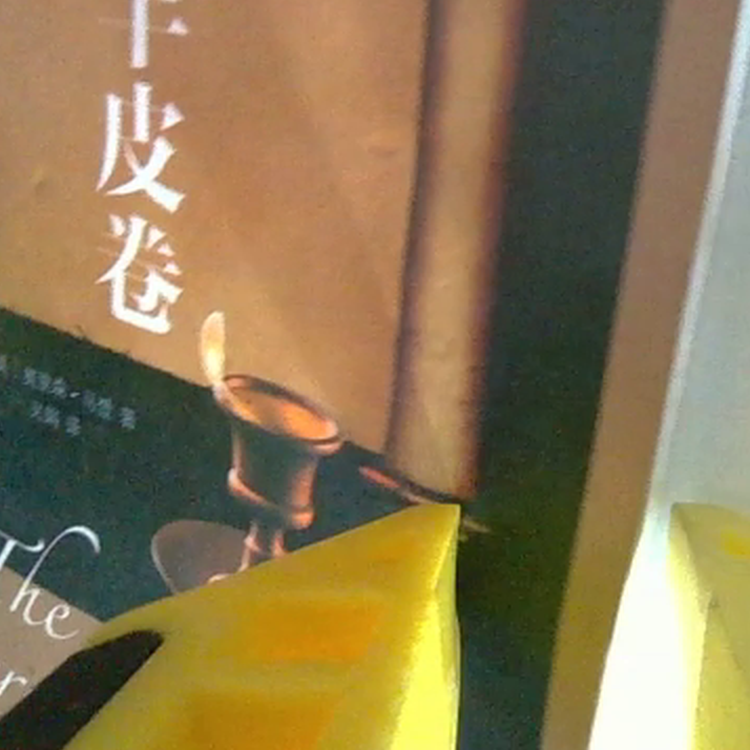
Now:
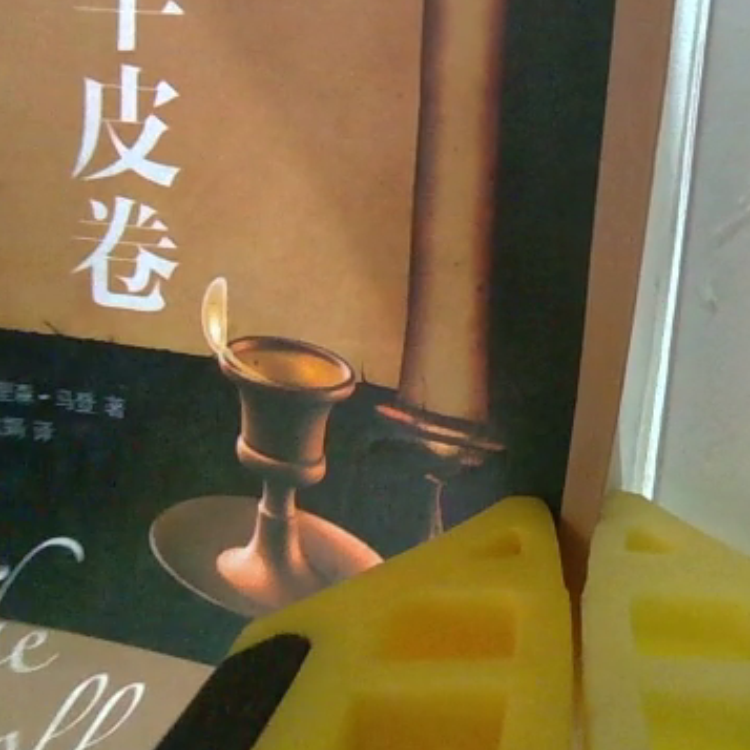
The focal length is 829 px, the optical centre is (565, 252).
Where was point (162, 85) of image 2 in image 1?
moved
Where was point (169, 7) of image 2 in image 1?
moved
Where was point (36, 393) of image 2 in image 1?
moved
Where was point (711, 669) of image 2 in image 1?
on the gripper
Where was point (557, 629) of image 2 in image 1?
on the gripper
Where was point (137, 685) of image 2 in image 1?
out of view
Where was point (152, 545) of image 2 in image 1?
moved
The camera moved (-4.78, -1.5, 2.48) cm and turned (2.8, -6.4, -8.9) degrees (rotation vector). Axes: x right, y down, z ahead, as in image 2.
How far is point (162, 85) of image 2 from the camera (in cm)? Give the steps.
In image 1: it moved, so can't triangulate
Estimated depth ≈ 9.6 cm
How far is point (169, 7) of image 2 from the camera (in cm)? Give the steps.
In image 1: it moved, so can't triangulate
Estimated depth ≈ 9.5 cm
